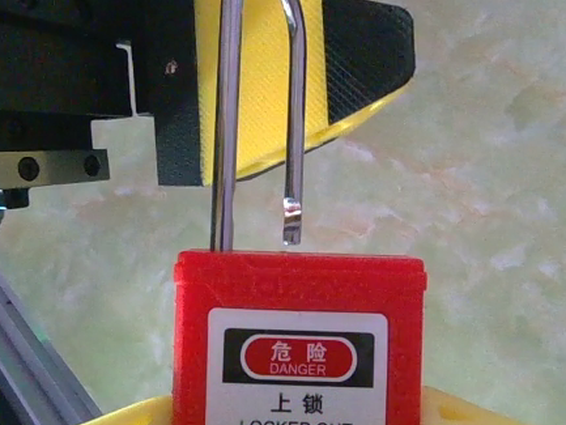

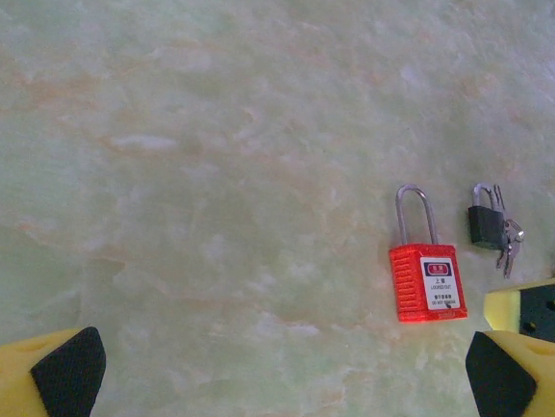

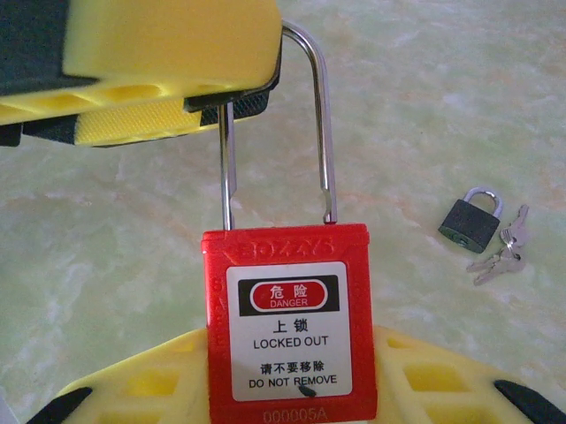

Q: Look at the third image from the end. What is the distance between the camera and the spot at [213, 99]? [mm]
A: 128 mm.
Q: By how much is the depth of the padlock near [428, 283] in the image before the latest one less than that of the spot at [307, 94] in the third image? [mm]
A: 110 mm.
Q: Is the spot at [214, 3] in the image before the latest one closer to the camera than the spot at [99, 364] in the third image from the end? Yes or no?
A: Yes.
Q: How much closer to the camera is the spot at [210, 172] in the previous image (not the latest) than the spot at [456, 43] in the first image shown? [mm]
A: 38 mm.
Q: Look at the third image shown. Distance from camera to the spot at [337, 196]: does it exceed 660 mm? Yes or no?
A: No.
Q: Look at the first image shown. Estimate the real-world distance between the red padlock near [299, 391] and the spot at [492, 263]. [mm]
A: 154 mm.
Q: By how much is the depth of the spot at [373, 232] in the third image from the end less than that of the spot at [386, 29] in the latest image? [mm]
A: 141 mm.
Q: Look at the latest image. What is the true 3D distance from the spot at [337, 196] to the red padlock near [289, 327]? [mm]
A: 199 mm.
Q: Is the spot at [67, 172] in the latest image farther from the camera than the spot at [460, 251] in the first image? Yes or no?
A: Yes.
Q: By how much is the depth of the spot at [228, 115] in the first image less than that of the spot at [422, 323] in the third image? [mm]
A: 123 mm.
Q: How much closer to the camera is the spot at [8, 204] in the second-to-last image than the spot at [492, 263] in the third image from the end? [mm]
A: 49 mm.
